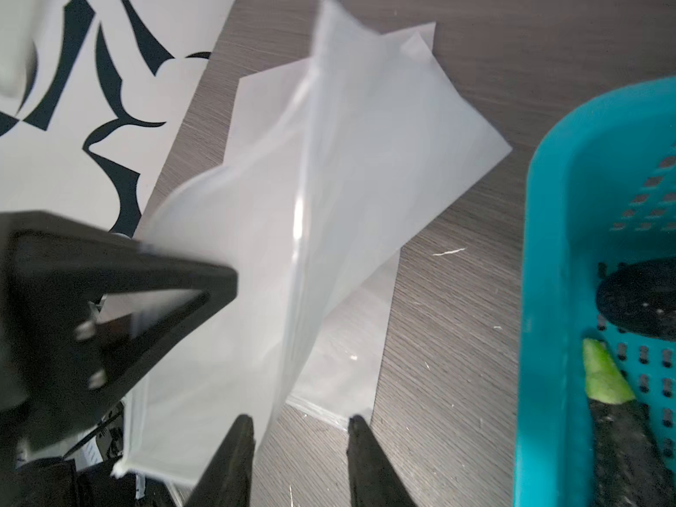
To centre the eggplant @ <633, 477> in view, should the wrist camera pan right or left?
1: left
2: right
2
In a left-right flipped copy of this image, is the eggplant to the right or left of the gripper?
1: left
2: right
1
If someone wants the gripper to touch the green cap @ <607, 387>, which way, right or left, should they move it in the camera's view?
1: left
2: right
2
If you push the teal basket @ <633, 179> toward the centre of the photo, on which side of it are you, left or right?
1: right
2: left
1
If a printer prints this photo starting from its top edge, which of the eggplant or the green cap @ <607, 387> gets printed first?
1: the green cap
2: the eggplant
1
